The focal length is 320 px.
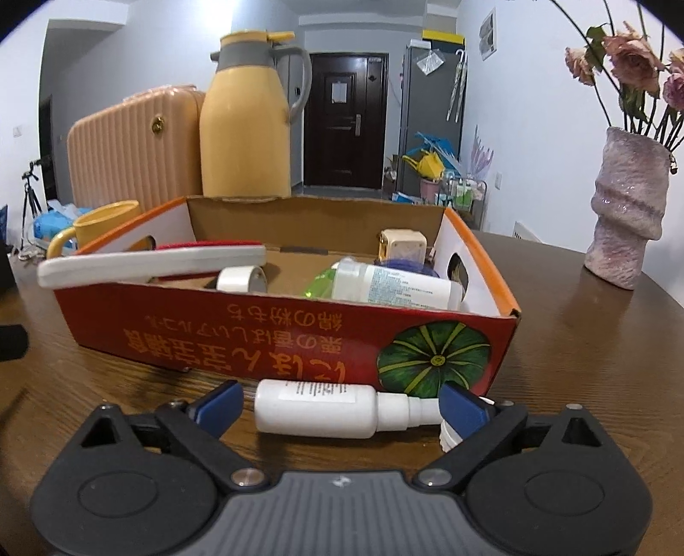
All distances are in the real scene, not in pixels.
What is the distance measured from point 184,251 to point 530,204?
4.438 ft

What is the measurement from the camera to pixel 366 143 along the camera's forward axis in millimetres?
4041

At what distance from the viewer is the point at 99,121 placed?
34.4cm

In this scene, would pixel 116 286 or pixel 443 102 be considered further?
pixel 443 102

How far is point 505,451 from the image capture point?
70mm

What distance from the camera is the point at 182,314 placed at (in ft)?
0.523

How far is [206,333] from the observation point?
0.542 feet

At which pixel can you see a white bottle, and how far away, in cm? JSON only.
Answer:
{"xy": [315, 409], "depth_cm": 14.6}

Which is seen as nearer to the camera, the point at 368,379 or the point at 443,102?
the point at 368,379

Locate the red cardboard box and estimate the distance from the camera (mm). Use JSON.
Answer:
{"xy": [255, 338], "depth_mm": 162}

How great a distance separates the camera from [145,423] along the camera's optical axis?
7.5 cm

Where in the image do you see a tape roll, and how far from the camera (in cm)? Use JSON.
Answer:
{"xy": [242, 280], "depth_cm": 21.6}

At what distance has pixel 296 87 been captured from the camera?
11.533 ft

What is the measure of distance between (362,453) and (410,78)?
9.813 feet

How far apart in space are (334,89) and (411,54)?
1972mm

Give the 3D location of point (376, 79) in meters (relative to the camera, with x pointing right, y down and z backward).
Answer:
(0.462, -3.161, -3.535)

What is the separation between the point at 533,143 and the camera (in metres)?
1.056

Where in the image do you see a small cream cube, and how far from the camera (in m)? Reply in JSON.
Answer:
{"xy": [404, 243], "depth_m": 0.310}

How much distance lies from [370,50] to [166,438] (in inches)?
191.06

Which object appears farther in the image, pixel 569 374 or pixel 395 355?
pixel 569 374

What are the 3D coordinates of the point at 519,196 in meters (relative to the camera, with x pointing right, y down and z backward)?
(0.815, -0.521, -1.248)
